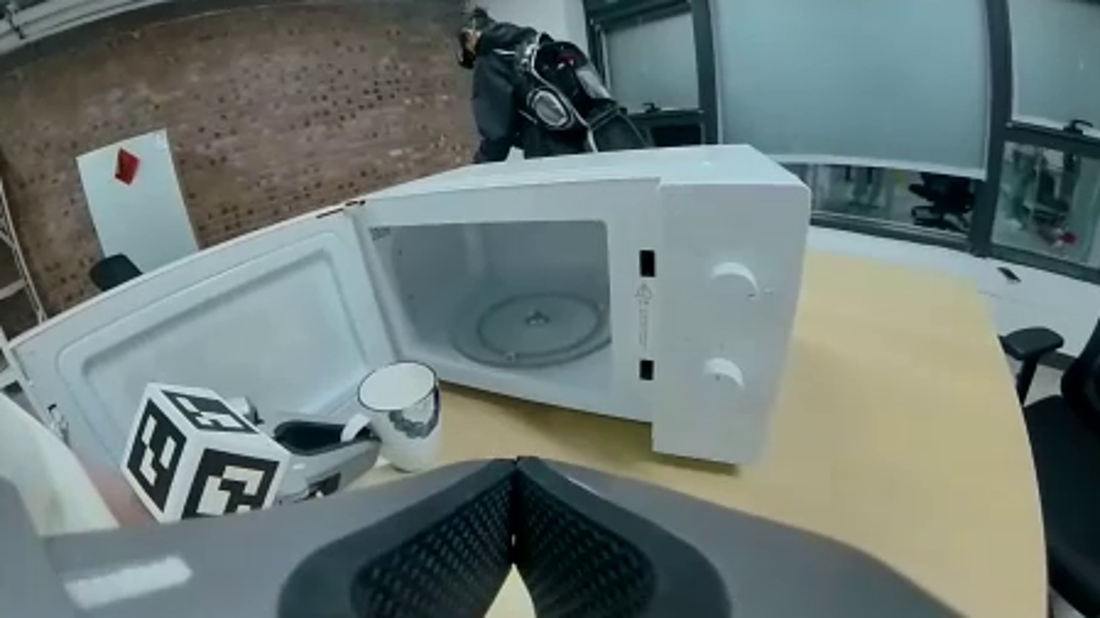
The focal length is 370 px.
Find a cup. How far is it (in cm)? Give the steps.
Pixel: (412, 423)
Opposite edges: (358, 418), (439, 418)
Span in the image = 439 − 358 = 81 px
Real span ≈ 7.5 cm
Distance from the camera = focal length × real span / span in the image = 370 × 7.5 / 81 = 34.3 cm
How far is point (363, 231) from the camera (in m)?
0.41
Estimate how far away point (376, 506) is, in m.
0.08
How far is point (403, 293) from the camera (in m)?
0.47
